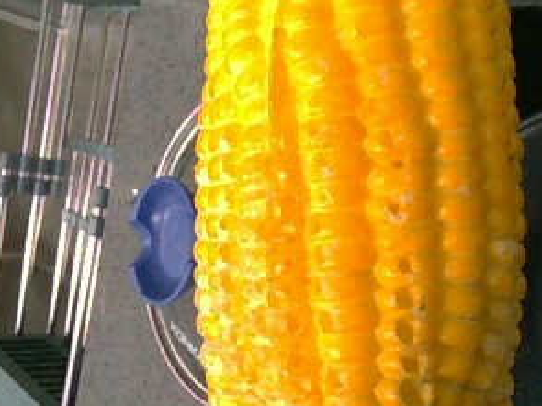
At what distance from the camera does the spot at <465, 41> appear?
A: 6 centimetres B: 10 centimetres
B: 10 centimetres
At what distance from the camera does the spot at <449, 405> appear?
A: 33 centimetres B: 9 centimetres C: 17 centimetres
B: 9 centimetres
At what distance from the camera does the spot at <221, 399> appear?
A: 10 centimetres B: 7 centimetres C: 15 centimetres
A: 10 centimetres
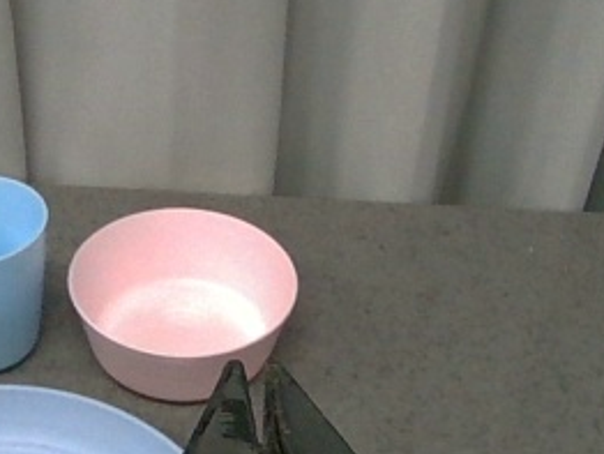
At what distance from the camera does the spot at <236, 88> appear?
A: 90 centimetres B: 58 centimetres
B: 58 centimetres
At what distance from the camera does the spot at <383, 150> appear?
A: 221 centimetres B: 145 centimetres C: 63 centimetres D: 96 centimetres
C: 63 centimetres
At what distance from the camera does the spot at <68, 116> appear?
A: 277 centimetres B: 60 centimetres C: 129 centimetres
B: 60 centimetres
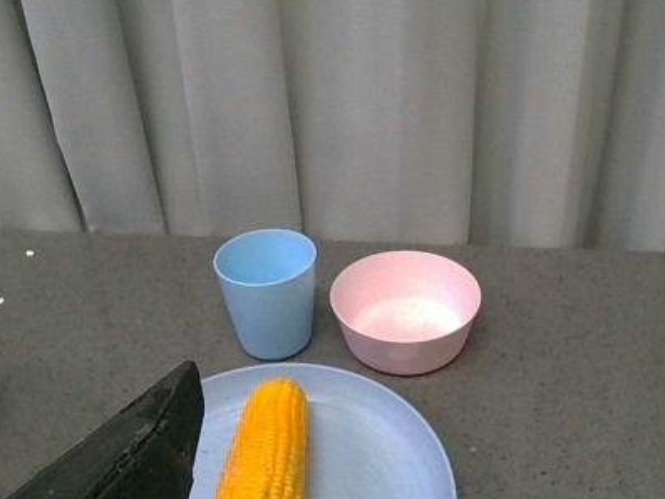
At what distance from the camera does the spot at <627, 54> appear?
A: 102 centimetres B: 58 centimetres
B: 58 centimetres
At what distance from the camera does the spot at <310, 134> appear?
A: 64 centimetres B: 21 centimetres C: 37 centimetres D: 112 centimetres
A: 64 centimetres
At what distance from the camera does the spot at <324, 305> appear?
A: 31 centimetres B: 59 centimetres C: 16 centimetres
B: 59 centimetres
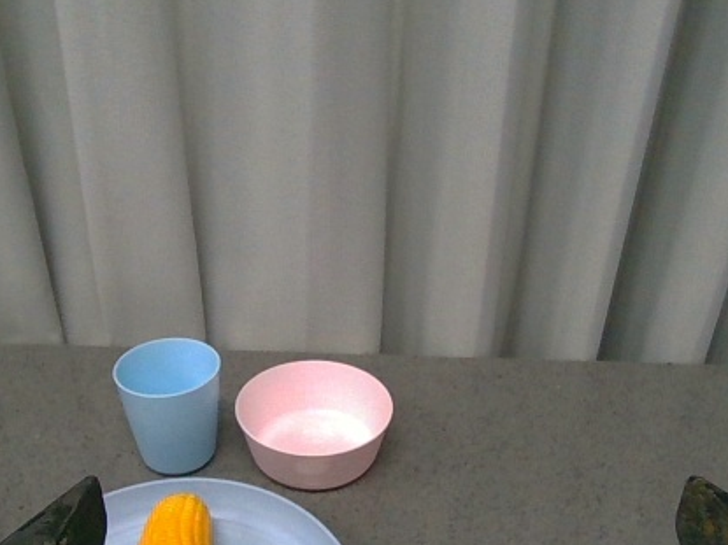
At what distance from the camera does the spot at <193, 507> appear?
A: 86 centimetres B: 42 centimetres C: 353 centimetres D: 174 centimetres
B: 42 centimetres
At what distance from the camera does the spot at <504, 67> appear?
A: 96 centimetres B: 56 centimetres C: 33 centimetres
B: 56 centimetres
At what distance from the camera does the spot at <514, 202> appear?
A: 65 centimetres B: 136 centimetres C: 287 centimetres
A: 65 centimetres
